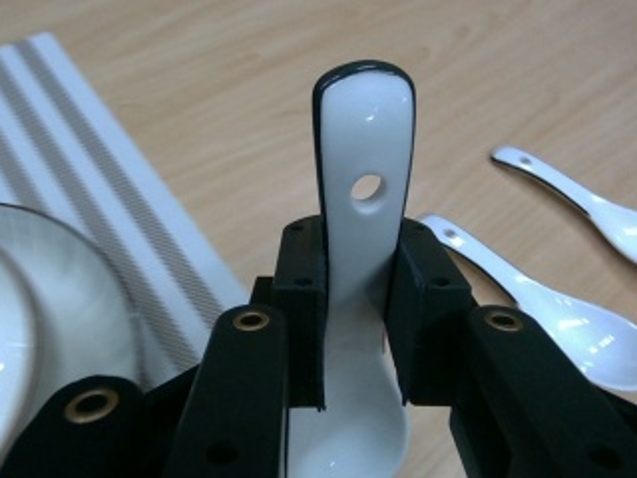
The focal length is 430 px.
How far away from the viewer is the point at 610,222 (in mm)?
259

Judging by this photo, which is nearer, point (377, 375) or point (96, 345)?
point (377, 375)

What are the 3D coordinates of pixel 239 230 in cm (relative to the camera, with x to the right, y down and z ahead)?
(-4.4, -0.5, 24.3)

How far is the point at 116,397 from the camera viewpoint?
2.35 inches

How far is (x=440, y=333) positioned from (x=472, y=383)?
10 millimetres

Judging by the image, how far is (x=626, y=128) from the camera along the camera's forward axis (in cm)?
31.6

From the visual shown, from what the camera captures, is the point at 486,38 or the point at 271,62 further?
the point at 486,38

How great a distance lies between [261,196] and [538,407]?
215mm

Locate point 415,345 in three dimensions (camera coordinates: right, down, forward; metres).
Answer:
(0.018, 0.020, 0.079)

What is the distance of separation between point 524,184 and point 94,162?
0.27 metres

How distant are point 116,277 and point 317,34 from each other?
243mm

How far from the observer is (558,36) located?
1.187 feet

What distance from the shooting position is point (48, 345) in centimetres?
14.0

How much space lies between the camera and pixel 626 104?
329 mm

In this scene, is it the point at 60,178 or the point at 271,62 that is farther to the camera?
the point at 271,62

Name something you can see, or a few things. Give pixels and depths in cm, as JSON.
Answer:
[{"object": "spoon", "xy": [363, 212], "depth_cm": 9.0}]

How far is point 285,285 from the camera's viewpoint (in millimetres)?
78

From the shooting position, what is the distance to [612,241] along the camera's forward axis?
0.26 m
